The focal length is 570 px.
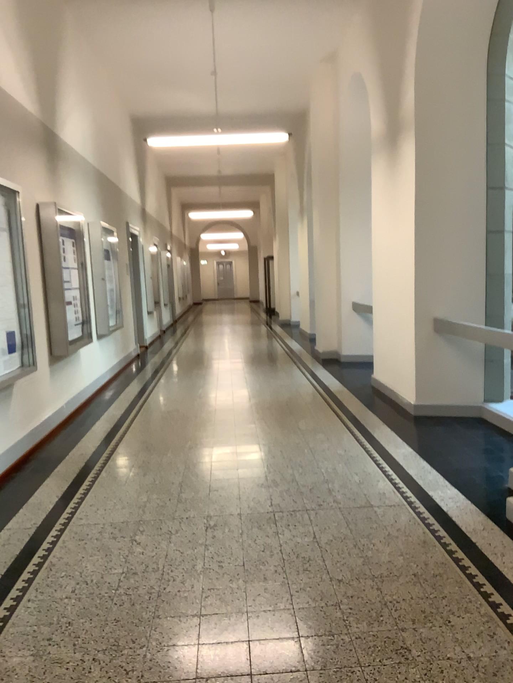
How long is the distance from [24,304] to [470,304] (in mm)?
3664

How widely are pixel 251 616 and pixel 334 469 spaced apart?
1798mm

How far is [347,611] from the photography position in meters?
2.41

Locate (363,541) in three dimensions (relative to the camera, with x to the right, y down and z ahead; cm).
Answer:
(56, 107, 302)

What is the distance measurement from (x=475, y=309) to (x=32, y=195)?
3792 mm

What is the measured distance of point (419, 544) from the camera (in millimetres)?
2959

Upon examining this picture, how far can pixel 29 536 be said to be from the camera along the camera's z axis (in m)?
3.22

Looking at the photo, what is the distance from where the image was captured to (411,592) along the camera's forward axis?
8.29 ft

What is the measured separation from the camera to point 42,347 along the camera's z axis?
488 centimetres

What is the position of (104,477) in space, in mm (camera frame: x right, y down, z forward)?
(-1110, 1001, 4141)

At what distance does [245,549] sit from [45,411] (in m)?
2.67

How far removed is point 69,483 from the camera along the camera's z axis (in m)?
4.06

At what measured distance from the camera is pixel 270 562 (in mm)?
2838

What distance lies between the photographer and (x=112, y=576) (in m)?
2.77

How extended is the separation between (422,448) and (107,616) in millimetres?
2789

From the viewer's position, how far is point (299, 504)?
11.6 ft

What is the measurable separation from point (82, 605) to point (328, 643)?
109cm

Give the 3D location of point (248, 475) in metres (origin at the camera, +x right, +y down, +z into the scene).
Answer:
(-0.06, 0.96, 4.07)
